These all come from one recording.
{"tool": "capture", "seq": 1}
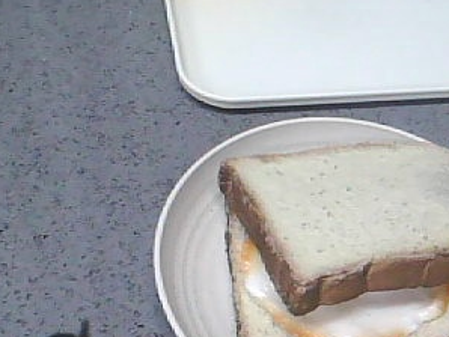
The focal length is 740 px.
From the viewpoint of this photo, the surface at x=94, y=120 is 45.6 cm away.
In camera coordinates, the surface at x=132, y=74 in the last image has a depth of 48.7 cm.
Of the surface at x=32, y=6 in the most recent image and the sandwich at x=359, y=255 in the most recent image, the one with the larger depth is the surface at x=32, y=6 in the most recent image.
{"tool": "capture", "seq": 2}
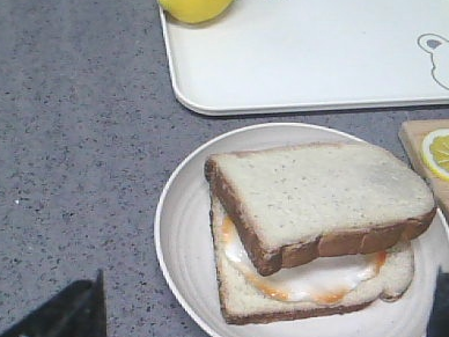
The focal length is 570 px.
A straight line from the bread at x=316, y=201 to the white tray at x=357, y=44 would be 26.0 cm long.
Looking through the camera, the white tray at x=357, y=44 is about 55.8 cm away.
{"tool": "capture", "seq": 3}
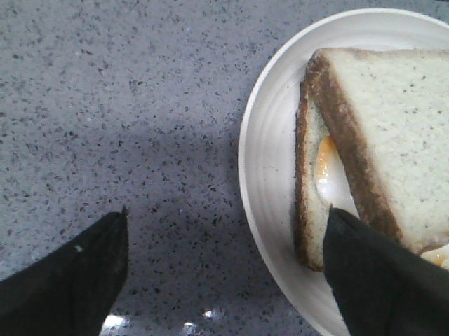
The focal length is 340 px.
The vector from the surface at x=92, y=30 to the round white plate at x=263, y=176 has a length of 12.8 cm.
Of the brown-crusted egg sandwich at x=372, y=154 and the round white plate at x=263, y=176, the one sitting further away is the round white plate.
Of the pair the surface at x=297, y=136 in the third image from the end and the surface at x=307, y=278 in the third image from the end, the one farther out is the surface at x=297, y=136 in the third image from the end.
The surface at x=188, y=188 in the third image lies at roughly 18.7 cm from the camera.
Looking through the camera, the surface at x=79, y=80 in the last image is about 19.0 cm away.
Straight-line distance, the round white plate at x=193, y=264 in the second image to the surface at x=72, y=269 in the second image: 7.5 cm.
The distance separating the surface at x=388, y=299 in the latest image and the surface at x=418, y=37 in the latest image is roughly 19.6 cm.
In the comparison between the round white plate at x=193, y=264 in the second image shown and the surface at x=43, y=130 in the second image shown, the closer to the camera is the round white plate at x=193, y=264 in the second image shown.
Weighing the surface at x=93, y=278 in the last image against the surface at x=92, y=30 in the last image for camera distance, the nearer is the surface at x=93, y=278 in the last image.
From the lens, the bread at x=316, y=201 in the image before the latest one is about 35.3 cm away.
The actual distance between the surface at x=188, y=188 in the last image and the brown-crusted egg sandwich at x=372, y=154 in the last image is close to 9.4 cm.
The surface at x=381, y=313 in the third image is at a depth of 7.9 cm.
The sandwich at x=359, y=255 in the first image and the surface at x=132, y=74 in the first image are 22.3 cm apart.
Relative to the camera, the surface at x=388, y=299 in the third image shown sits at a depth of 7.7 cm.
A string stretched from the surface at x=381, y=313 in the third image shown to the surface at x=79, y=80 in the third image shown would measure 17.8 cm.
